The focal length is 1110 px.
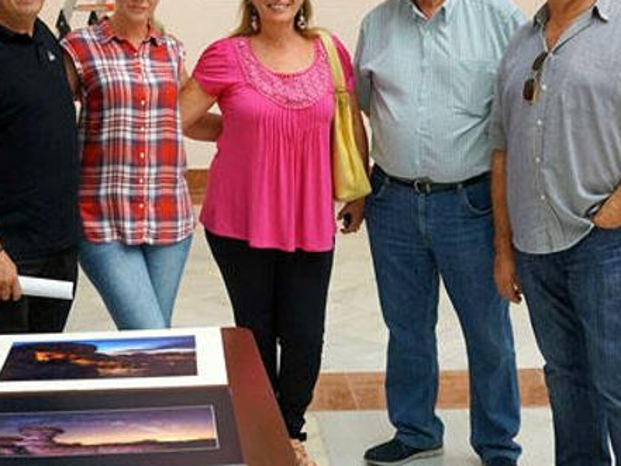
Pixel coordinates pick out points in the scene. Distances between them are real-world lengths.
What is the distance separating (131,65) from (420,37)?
0.88 metres

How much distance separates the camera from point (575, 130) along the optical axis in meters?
2.94

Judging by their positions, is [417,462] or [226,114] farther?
[417,462]

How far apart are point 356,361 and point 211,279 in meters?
1.85

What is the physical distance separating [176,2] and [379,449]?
19.7ft

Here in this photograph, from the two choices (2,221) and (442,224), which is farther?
(442,224)

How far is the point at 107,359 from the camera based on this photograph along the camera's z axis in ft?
6.92

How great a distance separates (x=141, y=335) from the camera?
2255 mm

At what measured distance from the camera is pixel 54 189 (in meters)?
2.87

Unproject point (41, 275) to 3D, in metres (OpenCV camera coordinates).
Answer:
(-0.72, 0.11, 2.93)

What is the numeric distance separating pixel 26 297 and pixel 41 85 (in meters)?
0.58

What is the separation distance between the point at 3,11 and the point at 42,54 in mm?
152

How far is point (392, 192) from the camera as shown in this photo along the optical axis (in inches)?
138

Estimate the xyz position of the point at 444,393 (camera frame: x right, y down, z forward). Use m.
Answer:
(0.54, 0.65, 4.58)

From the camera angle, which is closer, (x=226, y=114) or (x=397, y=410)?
(x=226, y=114)

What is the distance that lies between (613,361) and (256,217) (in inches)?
42.1

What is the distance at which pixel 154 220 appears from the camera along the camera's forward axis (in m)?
3.13

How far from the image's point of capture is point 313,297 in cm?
345

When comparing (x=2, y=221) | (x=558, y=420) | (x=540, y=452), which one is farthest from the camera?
(x=540, y=452)

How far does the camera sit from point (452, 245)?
3438mm

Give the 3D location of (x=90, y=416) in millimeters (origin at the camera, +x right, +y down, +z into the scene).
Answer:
(-367, 307, 1839)

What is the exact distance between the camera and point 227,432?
1773 mm

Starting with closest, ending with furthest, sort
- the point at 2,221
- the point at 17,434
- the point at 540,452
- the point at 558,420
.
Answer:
1. the point at 17,434
2. the point at 2,221
3. the point at 558,420
4. the point at 540,452
